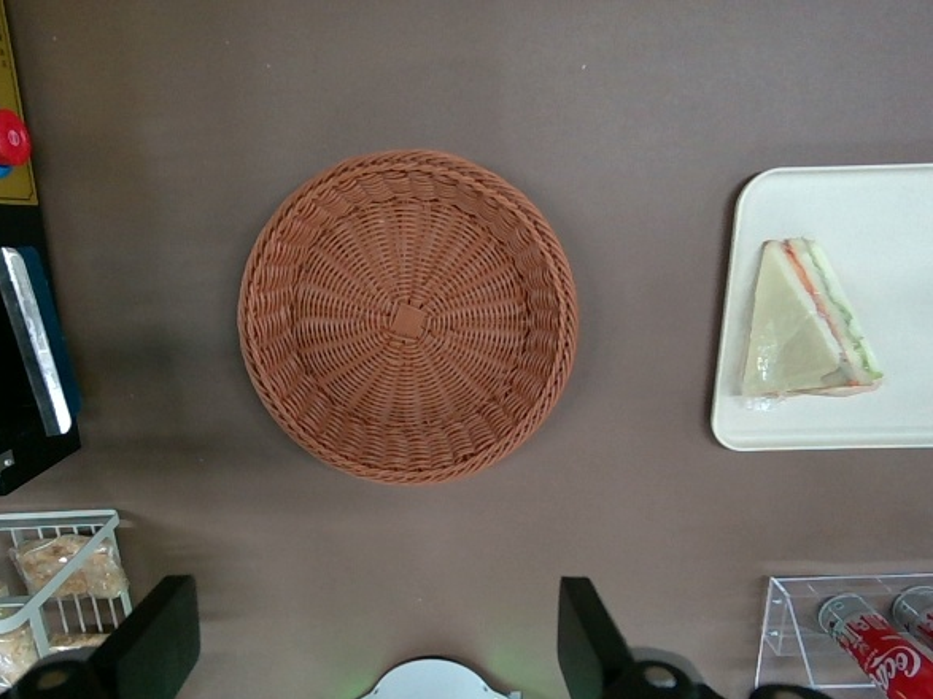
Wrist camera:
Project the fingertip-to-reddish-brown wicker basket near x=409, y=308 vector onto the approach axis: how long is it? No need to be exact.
42 centimetres
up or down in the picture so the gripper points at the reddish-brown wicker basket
up
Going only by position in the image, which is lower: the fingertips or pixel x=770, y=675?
pixel x=770, y=675
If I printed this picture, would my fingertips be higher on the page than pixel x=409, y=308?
no
